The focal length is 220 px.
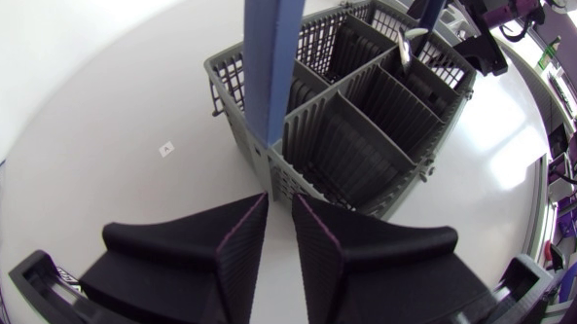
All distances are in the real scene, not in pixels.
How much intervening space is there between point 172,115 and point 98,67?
0.281m

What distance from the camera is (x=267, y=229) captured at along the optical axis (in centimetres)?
20.6

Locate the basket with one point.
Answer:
[369, 128]

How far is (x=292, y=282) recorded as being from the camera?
186 millimetres

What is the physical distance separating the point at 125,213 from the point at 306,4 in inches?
19.44

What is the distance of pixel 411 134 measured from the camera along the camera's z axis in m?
0.191

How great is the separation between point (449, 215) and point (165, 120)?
377 millimetres

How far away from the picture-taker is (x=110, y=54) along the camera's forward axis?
315mm

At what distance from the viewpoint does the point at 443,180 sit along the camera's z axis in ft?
0.760

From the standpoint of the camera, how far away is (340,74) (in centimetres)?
25.8

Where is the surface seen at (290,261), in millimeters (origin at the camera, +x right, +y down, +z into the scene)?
(2, 94, 194)

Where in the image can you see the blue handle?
[274,50]

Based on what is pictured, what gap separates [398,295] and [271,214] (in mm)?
184

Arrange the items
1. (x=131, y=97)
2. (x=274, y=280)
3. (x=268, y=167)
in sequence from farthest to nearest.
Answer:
(x=131, y=97) > (x=274, y=280) > (x=268, y=167)

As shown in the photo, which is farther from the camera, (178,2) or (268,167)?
(178,2)

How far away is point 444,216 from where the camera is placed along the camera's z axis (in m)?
0.213

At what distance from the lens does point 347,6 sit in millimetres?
199

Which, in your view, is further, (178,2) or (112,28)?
(178,2)

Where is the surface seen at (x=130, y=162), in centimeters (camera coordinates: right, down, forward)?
(-19.6, 0.5, 22.5)
